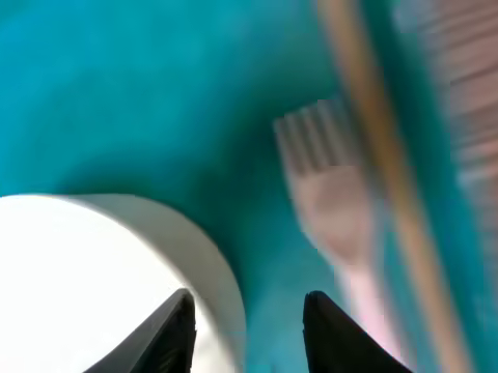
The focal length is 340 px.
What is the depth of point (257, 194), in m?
0.126
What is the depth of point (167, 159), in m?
0.132
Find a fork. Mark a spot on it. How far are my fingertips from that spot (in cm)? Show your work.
Where the fingertips would meet: pixel (247, 308), depth: about 9.5 cm
Fork: pixel (321, 156), depth: about 11.8 cm
Forward = object depth - fingertip depth = 11.8 - 9.5 = 2.3 cm
Right of the fingertips: about 2.6 cm
Down from the fingertips: about -4.5 cm
Straight-line distance = sqrt(forward^2 + right^2 + down^2) = sqrt(2.3^2 + 2.6^2 + (-4.5)^2) = 5.7 cm
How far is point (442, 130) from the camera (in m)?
0.108
